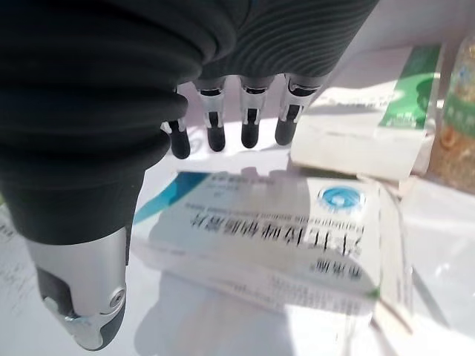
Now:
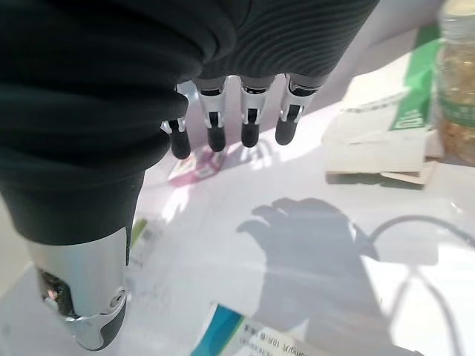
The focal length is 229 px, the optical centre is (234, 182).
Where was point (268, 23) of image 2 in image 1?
on the gripper
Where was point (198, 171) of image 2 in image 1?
hidden
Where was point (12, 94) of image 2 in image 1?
on the gripper
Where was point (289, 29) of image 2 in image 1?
on the gripper
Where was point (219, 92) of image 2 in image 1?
on the gripper
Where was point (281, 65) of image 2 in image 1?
on the gripper
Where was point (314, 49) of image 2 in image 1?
on the gripper
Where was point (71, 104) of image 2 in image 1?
on the gripper
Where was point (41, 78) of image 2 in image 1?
on the gripper
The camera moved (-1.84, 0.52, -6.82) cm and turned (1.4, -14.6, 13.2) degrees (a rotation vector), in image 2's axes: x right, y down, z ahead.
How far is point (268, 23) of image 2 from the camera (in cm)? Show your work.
In image 1: it moves with the camera, so can't triangulate
Estimated depth ≈ 6.4 cm
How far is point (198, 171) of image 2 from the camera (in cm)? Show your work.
In image 1: hidden, so can't triangulate
Estimated depth ≈ 34.6 cm
